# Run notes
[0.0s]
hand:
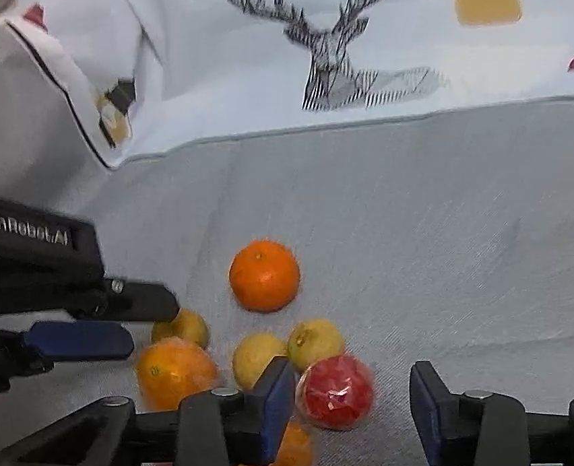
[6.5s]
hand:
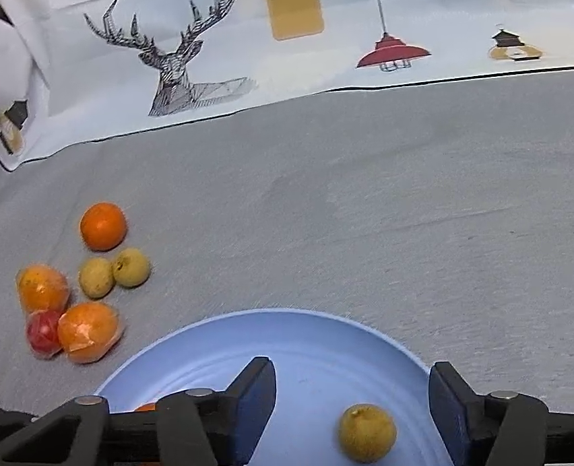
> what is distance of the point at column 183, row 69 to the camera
The range from the camera to the point at column 183, row 69 is 0.580 m.
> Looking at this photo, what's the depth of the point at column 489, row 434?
Measured from the camera, the point at column 489, row 434 is 0.085 m away.
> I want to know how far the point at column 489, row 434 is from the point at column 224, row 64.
Straight-line distance, the point at column 489, row 434 to the point at column 224, row 64: 0.552 m.
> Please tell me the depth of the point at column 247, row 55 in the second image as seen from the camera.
The point at column 247, row 55 in the second image is at a depth of 0.569 m.
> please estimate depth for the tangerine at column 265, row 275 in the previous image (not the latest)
The camera sees the tangerine at column 265, row 275 in the previous image (not the latest) at a depth of 0.257 m.
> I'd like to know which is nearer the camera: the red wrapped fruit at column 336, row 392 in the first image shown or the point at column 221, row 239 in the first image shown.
For the red wrapped fruit at column 336, row 392 in the first image shown versus the point at column 221, row 239 in the first image shown, closer to the camera is the red wrapped fruit at column 336, row 392 in the first image shown.
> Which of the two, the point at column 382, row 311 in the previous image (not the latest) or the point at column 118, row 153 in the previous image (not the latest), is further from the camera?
Of the point at column 382, row 311 in the previous image (not the latest) and the point at column 118, row 153 in the previous image (not the latest), the more distant from the viewpoint is the point at column 118, row 153 in the previous image (not the latest).
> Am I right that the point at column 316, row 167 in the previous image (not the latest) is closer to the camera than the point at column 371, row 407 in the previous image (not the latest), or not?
no
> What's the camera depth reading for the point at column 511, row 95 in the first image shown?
The estimated depth of the point at column 511, row 95 in the first image shown from the camera is 0.361 m.
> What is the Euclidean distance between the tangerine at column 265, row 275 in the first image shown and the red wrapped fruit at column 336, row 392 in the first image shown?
The vector from the tangerine at column 265, row 275 in the first image shown to the red wrapped fruit at column 336, row 392 in the first image shown has a length of 0.080 m.
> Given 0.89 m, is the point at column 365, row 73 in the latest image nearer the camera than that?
yes
